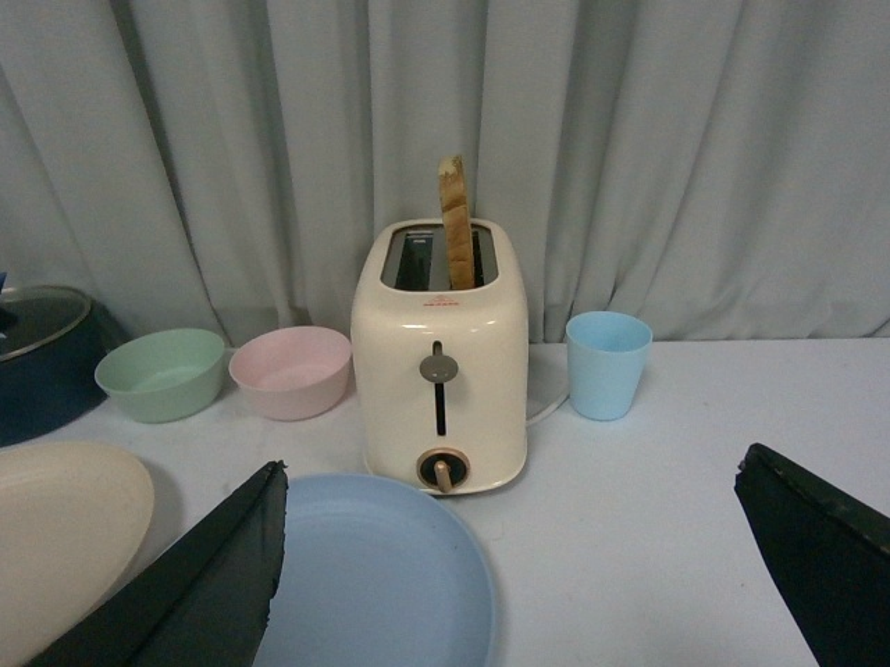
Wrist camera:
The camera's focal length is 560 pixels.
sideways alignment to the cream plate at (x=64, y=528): Left by 29.6 cm.
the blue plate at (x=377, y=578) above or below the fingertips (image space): Below.
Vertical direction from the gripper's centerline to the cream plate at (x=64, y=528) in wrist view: Down.
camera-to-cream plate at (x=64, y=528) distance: 41.4 cm.
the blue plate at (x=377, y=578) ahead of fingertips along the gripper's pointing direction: 16.7 cm.
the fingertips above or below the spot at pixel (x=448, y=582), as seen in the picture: Above.
